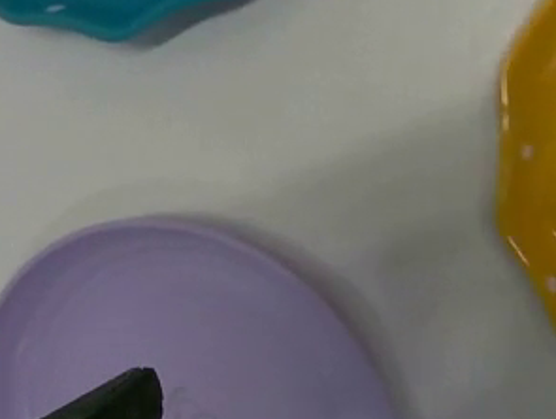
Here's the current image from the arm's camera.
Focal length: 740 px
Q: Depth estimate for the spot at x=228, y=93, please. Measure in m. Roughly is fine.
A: 0.30 meters
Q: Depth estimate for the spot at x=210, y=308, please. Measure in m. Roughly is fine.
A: 0.31 meters
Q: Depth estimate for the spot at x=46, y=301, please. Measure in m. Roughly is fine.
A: 0.33 meters
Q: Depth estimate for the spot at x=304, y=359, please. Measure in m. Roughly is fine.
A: 0.30 meters
